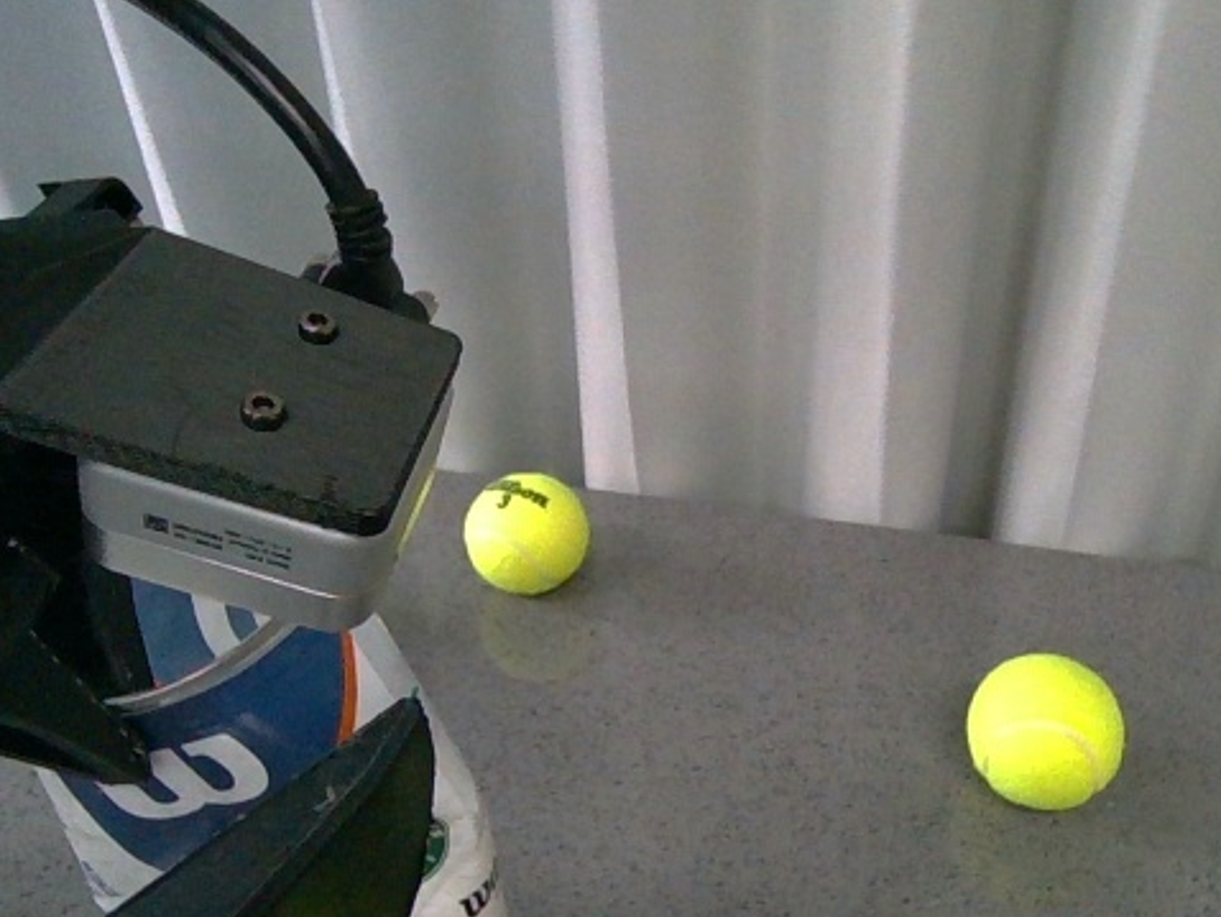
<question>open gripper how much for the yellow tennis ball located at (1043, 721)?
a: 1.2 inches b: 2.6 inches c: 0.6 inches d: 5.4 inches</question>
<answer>b</answer>
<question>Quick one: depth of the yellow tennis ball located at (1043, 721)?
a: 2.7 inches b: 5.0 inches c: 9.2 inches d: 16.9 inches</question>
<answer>d</answer>
